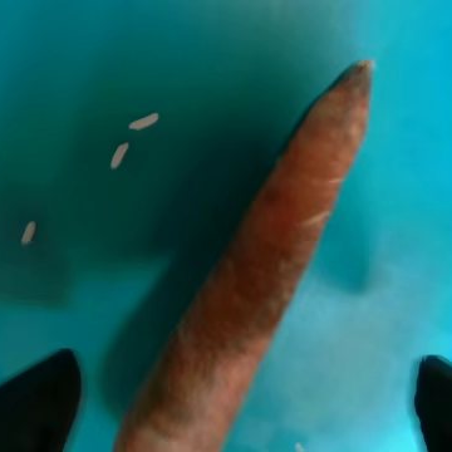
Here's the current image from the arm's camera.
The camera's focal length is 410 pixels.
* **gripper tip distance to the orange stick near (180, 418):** 1.9 cm
